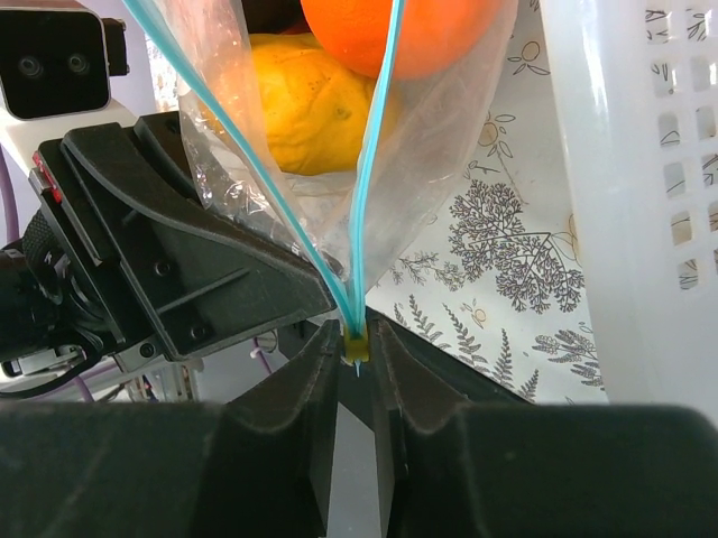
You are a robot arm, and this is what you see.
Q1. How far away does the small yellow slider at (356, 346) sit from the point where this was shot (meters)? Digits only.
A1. 0.142

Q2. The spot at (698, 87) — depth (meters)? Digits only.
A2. 0.093

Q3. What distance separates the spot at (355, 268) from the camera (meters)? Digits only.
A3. 0.138

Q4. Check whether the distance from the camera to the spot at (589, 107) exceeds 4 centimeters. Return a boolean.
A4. True

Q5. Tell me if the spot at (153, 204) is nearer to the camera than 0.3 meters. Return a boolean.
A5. True

